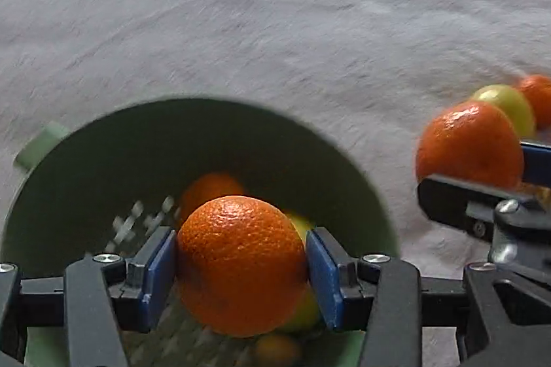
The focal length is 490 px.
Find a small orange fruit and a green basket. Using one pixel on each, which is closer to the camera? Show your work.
Small orange fruit: at (241, 251), depth: about 13.4 cm
Green basket: at (99, 186), depth: about 28.4 cm
Depths: 13.4 < 28.4
Answer: small orange fruit
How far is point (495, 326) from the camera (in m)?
0.068
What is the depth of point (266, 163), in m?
0.293
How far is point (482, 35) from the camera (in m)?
0.435
